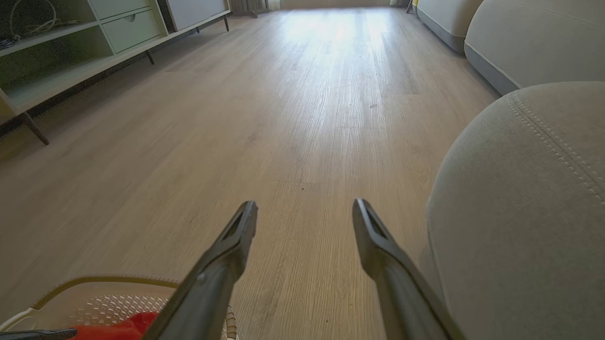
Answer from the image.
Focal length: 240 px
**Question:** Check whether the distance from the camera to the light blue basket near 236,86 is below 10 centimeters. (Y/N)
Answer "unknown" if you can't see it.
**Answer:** unknown

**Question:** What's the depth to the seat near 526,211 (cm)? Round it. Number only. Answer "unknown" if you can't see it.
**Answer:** 21

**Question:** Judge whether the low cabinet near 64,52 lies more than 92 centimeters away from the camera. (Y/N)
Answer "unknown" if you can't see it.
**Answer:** Y

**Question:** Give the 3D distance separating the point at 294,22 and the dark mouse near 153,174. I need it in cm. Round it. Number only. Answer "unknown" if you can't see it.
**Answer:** unknown

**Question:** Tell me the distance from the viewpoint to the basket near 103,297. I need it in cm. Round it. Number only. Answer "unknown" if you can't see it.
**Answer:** 32

